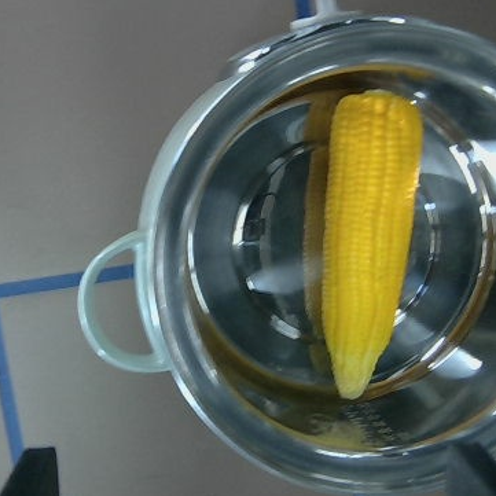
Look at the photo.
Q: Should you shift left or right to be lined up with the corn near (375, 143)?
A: From what I can see, right.
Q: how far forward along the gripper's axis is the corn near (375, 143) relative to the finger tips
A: About 0.194m, forward only.
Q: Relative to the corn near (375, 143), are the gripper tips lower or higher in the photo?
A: In the photo, the gripper tips appear lower than the corn near (375, 143).
